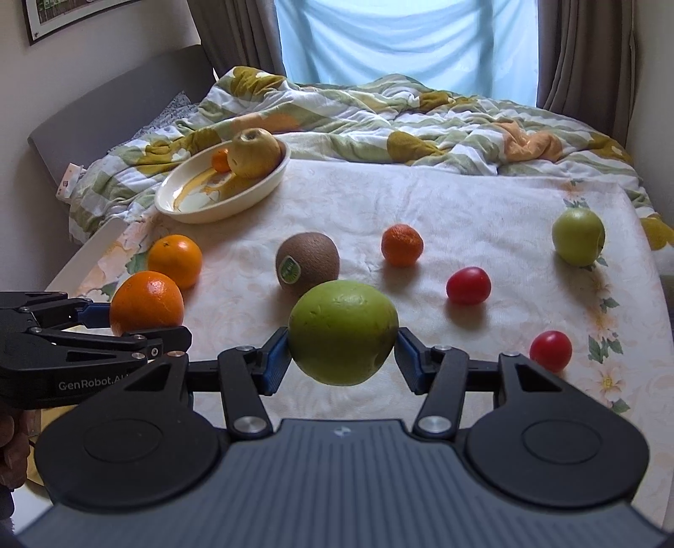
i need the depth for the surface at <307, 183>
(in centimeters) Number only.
38.6

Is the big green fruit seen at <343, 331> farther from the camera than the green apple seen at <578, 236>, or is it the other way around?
green apple

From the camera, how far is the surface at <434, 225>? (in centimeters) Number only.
29.8

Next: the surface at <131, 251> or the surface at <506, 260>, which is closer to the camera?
surface at <506, 260>

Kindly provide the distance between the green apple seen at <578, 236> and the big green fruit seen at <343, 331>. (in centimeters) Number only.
23.4

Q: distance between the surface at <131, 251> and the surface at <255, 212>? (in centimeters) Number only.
18.1

